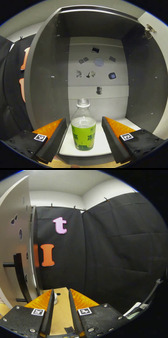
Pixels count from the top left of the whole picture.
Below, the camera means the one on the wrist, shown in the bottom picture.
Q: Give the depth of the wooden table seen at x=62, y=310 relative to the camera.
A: 46.6 cm
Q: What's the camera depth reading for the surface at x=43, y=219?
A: 73.9 cm
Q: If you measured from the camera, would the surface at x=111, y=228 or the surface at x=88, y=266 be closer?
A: the surface at x=111, y=228
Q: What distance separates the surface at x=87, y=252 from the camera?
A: 102.1 cm
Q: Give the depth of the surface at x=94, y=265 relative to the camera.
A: 93.9 cm
